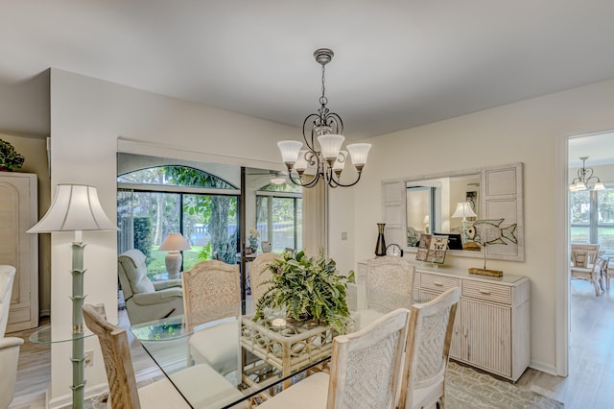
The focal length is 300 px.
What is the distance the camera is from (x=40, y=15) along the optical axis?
1.70 m

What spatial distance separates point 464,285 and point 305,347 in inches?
76.0

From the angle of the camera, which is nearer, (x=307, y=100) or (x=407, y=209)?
(x=307, y=100)

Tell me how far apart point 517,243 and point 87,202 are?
3719 mm

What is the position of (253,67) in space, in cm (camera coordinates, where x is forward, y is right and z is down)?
(229, -41, -105)

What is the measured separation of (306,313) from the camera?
194cm

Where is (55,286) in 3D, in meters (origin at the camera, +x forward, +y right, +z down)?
(2.32, -1.96, 0.64)

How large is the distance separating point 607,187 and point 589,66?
5.85 metres

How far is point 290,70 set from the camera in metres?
2.33

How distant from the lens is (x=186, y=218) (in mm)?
4812

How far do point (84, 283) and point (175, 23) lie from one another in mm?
2107

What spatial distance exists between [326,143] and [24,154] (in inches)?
191

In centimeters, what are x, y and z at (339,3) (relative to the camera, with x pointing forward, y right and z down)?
(159, 17, -107)

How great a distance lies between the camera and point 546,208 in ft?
9.20

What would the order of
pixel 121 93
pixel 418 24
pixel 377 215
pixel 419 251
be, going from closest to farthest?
1. pixel 418 24
2. pixel 121 93
3. pixel 419 251
4. pixel 377 215

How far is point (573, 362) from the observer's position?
2908mm

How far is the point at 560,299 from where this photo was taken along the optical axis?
106 inches

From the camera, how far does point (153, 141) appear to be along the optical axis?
9.21 ft

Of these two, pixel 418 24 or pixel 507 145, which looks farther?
pixel 507 145

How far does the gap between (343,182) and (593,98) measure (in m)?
2.74

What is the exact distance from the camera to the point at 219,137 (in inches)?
127

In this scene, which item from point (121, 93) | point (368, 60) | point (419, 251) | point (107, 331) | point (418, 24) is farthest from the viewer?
point (419, 251)

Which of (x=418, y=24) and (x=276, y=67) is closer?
(x=418, y=24)
